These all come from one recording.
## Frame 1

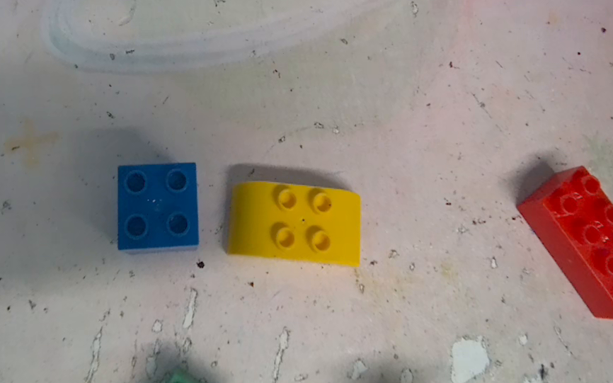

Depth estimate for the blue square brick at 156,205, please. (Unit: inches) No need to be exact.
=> 7 inches
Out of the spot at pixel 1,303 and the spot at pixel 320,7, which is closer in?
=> the spot at pixel 1,303
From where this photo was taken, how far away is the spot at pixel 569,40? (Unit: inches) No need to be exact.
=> 12 inches
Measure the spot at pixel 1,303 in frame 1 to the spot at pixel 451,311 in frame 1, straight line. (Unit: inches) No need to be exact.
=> 8 inches
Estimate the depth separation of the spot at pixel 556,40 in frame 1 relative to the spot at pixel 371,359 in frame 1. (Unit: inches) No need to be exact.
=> 2 inches
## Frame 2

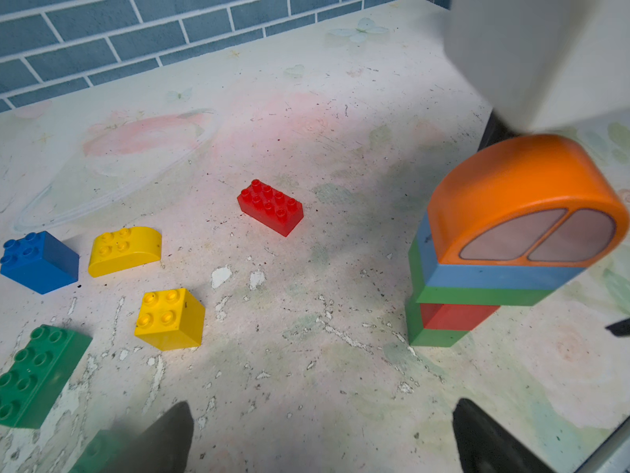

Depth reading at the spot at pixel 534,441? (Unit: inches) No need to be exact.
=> 7 inches
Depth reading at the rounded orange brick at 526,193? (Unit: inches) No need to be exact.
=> 3 inches
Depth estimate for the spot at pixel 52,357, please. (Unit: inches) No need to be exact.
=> 8 inches
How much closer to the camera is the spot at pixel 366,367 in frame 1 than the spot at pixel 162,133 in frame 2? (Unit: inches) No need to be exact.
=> 6 inches
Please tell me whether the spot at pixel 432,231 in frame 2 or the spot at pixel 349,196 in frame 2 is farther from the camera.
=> the spot at pixel 349,196 in frame 2
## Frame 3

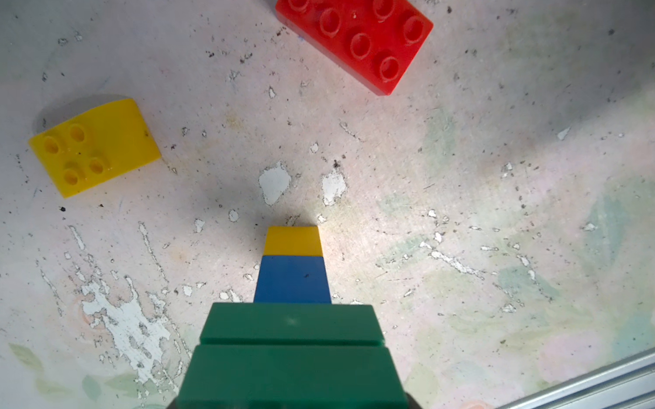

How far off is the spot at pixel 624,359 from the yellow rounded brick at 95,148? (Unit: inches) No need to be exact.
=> 15 inches
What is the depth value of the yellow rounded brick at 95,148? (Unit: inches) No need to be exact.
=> 5 inches
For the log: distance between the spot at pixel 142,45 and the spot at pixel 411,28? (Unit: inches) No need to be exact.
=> 5 inches
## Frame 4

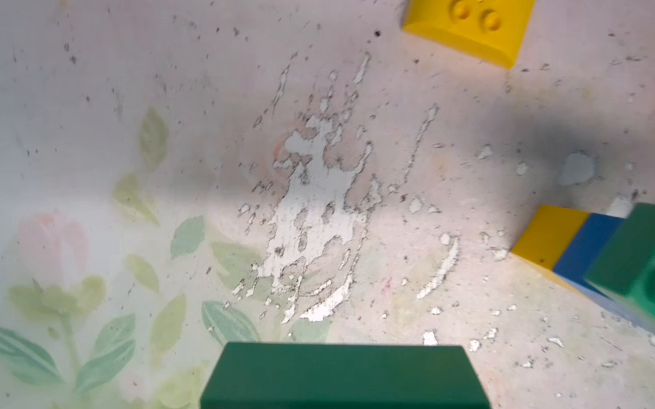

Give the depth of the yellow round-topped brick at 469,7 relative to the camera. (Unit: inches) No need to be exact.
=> 6 inches
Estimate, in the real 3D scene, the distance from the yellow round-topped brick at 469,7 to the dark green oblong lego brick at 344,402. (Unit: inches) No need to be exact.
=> 7 inches
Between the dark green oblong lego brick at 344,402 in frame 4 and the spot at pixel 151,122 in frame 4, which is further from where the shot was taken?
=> the spot at pixel 151,122 in frame 4
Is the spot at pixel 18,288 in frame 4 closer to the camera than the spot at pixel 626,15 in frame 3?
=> no
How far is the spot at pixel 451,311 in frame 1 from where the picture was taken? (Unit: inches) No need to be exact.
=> 10 inches
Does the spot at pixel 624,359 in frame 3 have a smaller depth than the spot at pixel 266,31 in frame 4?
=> no
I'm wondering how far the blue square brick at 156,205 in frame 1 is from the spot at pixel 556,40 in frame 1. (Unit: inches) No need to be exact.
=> 10 inches
